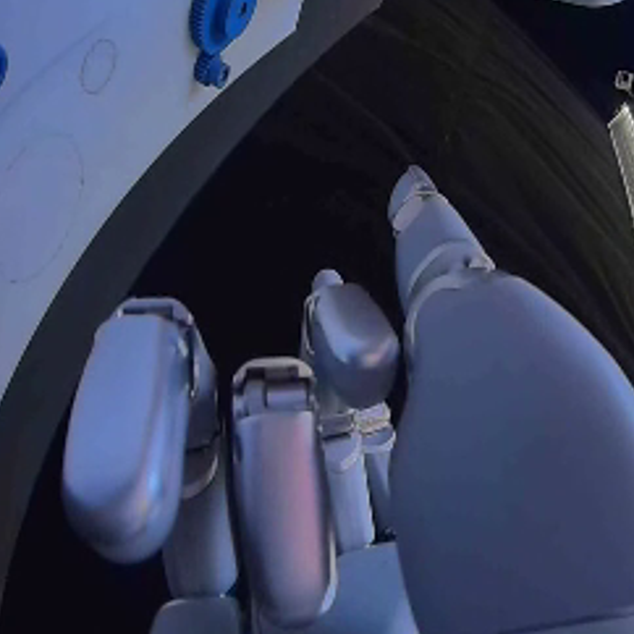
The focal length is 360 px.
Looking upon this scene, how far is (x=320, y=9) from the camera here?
40.1cm

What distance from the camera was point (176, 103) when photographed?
9.46 inches

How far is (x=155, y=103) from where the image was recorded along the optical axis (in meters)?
0.217

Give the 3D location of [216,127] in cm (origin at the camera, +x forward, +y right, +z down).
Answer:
(33.8, -10.7, -14.8)

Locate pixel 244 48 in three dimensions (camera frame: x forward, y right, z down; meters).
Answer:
(0.289, -0.075, -0.188)

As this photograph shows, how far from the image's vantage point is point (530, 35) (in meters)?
1.976

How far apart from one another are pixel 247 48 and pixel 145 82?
0.131 metres

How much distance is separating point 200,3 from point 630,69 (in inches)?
125.91

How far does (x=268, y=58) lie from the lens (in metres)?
0.360

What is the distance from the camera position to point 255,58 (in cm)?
31.8

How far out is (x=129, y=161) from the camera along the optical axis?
222 millimetres

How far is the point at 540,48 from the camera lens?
1984 millimetres

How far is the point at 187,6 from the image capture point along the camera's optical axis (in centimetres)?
19.0

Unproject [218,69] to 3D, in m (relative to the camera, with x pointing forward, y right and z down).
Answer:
(0.238, -0.079, -0.141)
